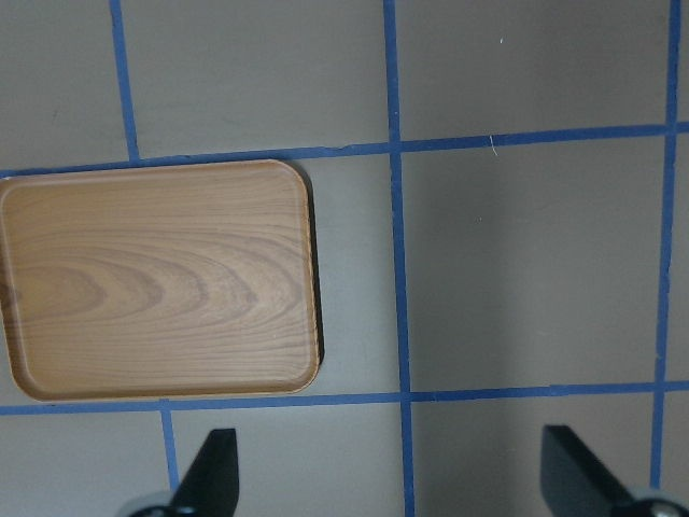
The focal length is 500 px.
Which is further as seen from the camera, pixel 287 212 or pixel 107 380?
pixel 107 380

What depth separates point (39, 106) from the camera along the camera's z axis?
18.19 inches

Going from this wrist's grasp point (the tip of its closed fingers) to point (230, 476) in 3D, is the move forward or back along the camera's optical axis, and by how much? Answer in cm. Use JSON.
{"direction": "back", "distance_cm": 2.0}

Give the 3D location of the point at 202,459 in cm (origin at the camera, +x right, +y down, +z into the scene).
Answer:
(-3.7, 5.2, 12.7)

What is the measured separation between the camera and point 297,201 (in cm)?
46.3

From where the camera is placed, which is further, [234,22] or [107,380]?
[107,380]

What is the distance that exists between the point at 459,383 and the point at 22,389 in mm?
439

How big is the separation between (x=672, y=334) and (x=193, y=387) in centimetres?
46.4

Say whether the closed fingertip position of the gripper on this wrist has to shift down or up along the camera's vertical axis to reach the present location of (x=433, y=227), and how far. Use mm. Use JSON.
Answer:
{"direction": "up", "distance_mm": 86}

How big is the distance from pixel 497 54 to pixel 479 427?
34.9 centimetres

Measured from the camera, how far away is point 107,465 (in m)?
0.52

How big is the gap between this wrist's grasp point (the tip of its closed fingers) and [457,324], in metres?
0.33

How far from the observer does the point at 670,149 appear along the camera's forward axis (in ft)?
1.44

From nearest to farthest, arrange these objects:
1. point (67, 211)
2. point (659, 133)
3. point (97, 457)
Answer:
point (659, 133) → point (67, 211) → point (97, 457)

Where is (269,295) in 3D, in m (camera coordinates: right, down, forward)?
(-0.077, 0.037, 0.479)

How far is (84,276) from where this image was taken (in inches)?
19.10

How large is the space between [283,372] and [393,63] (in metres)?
0.31

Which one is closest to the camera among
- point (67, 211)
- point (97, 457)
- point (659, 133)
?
point (659, 133)

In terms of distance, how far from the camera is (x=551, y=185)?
45.0 cm

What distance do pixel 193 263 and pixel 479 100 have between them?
304 millimetres

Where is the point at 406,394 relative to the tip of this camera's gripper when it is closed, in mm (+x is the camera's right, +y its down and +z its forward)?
(44, 76, 328)

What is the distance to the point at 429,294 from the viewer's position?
0.47 meters

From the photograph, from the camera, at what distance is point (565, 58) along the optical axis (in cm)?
43.2

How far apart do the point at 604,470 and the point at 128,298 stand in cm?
46.0

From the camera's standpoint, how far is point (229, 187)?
1.524 feet

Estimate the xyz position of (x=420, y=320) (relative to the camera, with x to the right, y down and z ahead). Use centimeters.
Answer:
(6.8, 6.0, 47.6)
